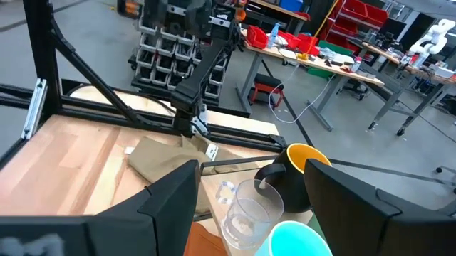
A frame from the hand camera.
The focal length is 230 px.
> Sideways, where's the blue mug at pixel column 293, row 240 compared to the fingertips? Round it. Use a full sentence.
The side-to-side move that centers the gripper on the blue mug at pixel column 293, row 240 is 0.07m to the right.
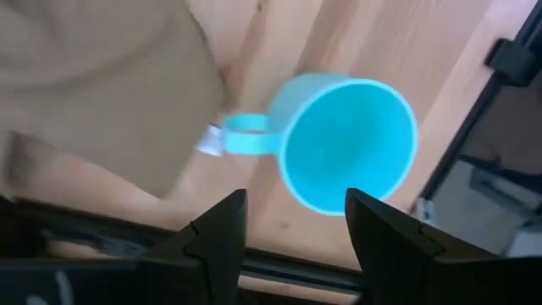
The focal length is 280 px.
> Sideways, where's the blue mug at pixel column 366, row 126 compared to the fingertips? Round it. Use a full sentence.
The side-to-side move that centers the gripper on the blue mug at pixel column 366, row 126 is 0.06m to the right.
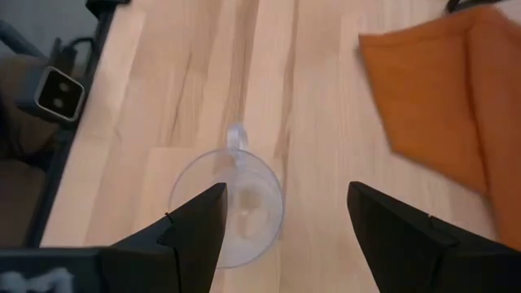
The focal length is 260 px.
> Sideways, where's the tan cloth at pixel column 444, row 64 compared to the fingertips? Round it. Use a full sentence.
The side-to-side move that centers the gripper on the tan cloth at pixel column 444, row 64 is 0.17m to the right.
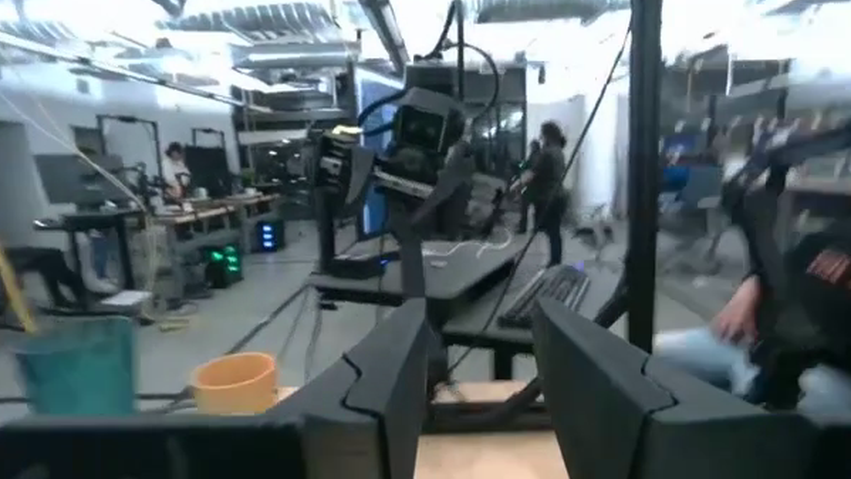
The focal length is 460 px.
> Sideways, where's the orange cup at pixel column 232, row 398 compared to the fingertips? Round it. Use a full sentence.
The side-to-side move that centers the gripper on the orange cup at pixel column 232, row 398 is 0.20m to the left.
